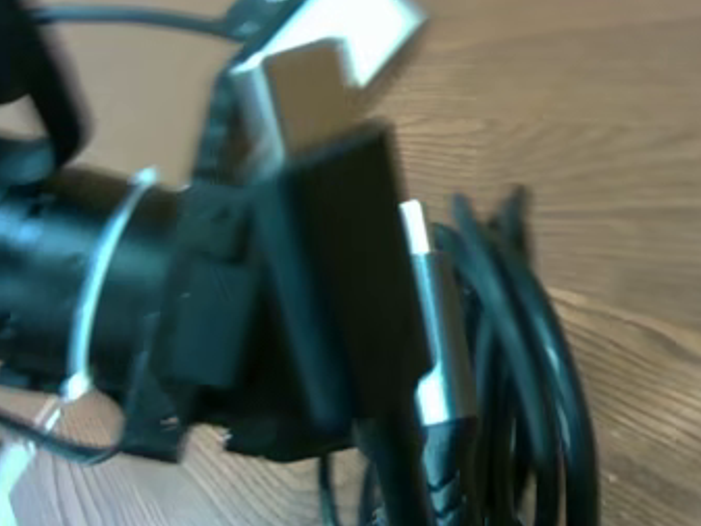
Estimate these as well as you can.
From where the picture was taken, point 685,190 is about 0.359m away.
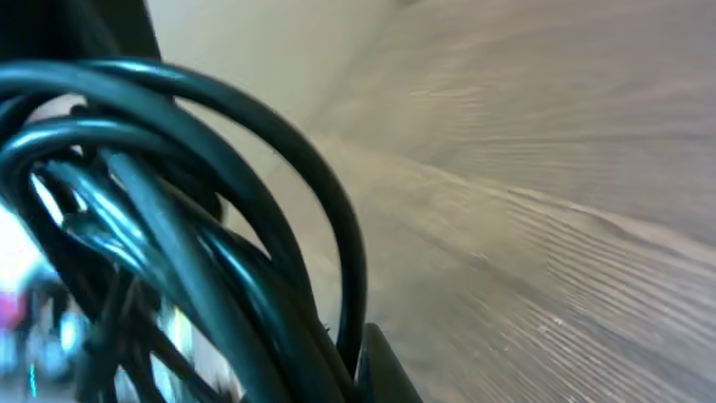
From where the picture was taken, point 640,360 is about 0.221m away.
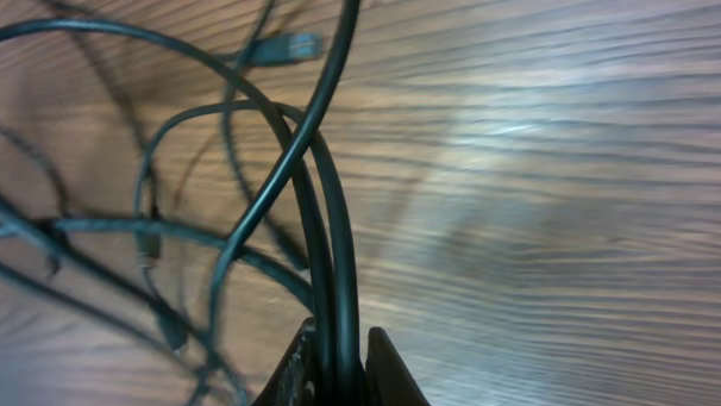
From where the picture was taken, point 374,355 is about 0.075m away.
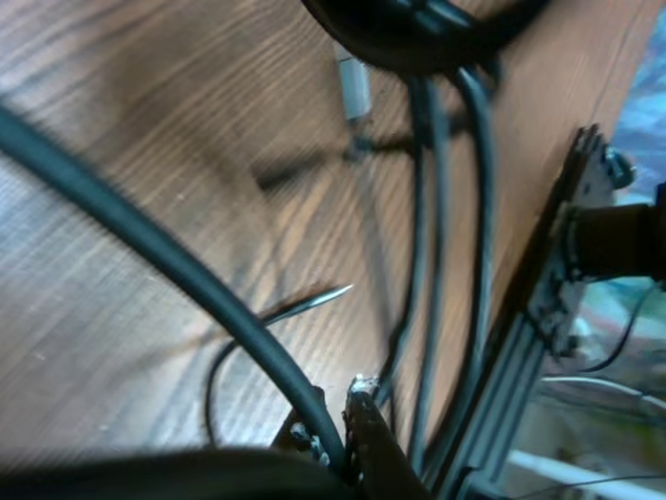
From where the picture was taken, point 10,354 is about 0.183m away.
